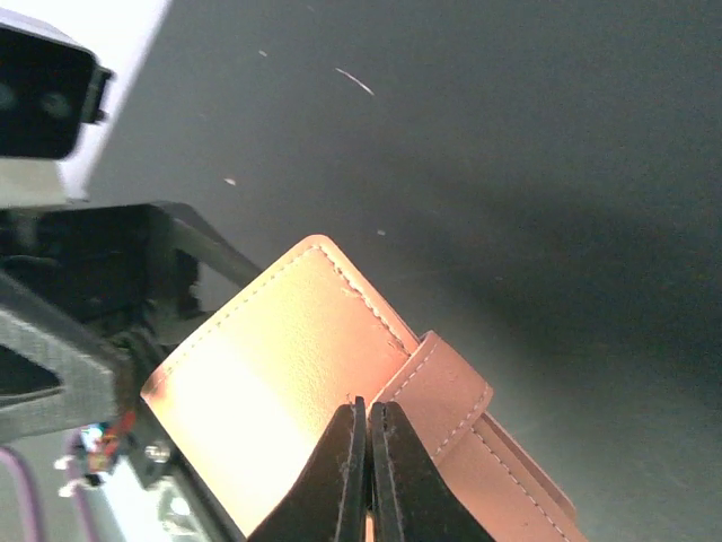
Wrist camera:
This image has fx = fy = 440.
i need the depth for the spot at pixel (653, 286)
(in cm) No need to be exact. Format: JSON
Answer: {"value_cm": 19}
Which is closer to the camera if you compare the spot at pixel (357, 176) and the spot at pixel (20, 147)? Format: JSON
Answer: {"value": "spot at pixel (20, 147)"}
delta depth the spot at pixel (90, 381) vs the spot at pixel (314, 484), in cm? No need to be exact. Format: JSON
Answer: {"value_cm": 5}
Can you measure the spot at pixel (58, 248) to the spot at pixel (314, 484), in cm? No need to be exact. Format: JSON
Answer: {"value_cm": 15}
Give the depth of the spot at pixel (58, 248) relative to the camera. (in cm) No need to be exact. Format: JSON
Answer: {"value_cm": 16}
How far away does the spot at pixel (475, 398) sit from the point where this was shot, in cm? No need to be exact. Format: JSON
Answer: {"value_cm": 10}
